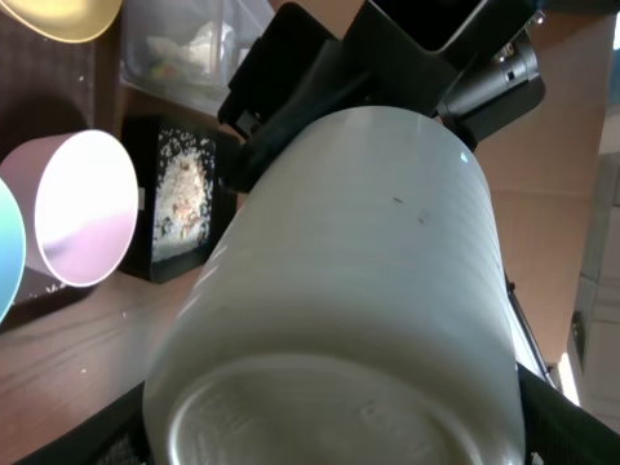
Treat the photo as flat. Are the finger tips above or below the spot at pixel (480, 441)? above
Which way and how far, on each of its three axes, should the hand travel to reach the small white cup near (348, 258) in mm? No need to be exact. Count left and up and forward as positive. -3, 39, -13
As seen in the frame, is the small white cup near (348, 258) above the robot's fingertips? yes
